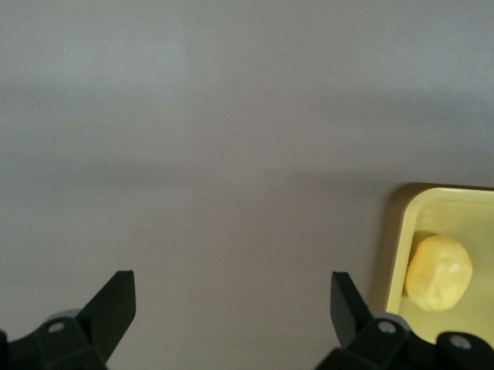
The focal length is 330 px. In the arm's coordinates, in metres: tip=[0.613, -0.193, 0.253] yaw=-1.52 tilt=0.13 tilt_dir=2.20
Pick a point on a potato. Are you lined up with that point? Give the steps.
Potato: pixel (438, 273)
Where the gripper would land: (267, 186)
Offset right in the image ~ 0.191 m
Offset up in the image ~ -0.091 m
Image right, in the arm's axes = (cos(yaw), sin(yaw)) = (cos(-1.52), sin(-1.52)) = (0.051, -0.999)
Image up, in the arm's axes = (-sin(yaw), cos(yaw)) = (0.999, 0.051)
Move = offset right * image right + offset up * image up = 0.191 * (0.051, -0.999) + (-0.091) * (0.999, 0.051) = (-0.081, -0.195) m
New position = tip + move = (0.613, -0.193) + (-0.081, -0.195) = (0.532, -0.388) m
Length of the move = sqrt((-0.081)**2 + (-0.195)**2) = 0.211 m
Lined up (within 0.02 m)? 0.211 >= 0.02, so no
